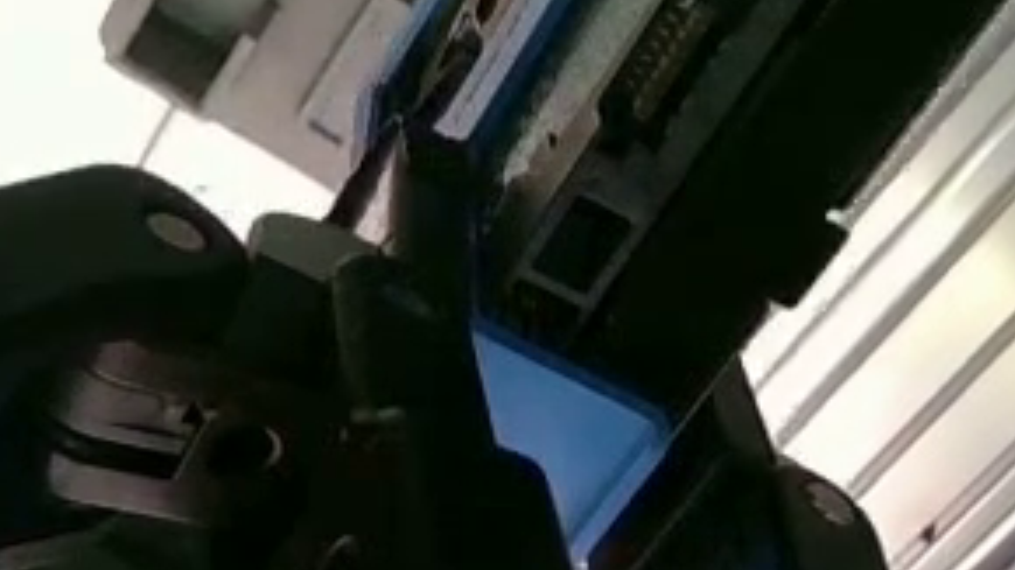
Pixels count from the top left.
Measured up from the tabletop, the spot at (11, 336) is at 37.8 centimetres.
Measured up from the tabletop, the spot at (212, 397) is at 36.6 centimetres.
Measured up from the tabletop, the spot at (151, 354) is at 36.7 centimetres.
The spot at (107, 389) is 36.9 centimetres above the tabletop.
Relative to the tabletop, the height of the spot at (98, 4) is 0.0 centimetres.
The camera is 46.0 centimetres above the tabletop.
